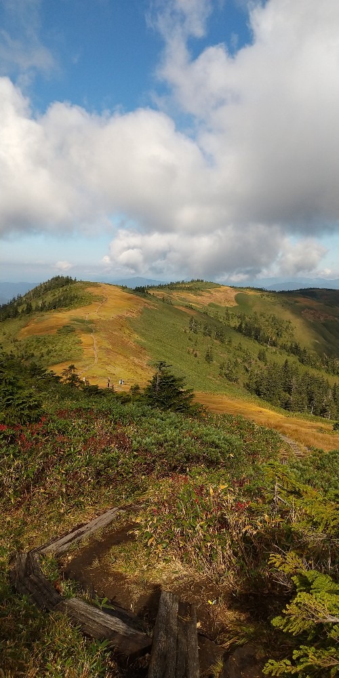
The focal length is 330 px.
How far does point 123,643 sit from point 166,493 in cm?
413

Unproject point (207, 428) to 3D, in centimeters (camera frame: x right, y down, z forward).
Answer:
(156, 372, 1364)

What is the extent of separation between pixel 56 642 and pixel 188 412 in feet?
59.5

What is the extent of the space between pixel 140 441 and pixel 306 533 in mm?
6883

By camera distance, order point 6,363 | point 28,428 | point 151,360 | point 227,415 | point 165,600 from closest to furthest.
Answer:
point 165,600 → point 28,428 → point 6,363 → point 227,415 → point 151,360

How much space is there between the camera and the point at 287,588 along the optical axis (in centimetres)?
568

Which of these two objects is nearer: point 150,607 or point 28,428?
point 150,607

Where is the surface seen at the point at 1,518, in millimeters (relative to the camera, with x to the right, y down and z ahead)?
(-4189, 4477, 8219)

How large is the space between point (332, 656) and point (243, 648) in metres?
1.78

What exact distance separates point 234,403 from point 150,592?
159 feet

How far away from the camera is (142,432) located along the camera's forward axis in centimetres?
1212

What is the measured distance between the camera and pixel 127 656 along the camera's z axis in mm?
4613

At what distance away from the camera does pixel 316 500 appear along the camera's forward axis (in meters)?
6.06

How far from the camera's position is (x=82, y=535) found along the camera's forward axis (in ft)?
25.4

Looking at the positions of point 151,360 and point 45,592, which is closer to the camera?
point 45,592

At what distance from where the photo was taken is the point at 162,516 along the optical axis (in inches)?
311

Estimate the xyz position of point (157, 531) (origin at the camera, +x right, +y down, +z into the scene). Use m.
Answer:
(-0.27, 4.45, 7.60)

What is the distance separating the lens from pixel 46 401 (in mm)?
15234

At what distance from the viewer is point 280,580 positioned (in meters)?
5.34

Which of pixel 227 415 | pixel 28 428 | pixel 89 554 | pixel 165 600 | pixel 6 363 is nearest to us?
pixel 165 600

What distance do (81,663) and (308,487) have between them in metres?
4.71

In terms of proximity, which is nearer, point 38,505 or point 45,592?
point 45,592

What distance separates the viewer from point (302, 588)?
4242 millimetres
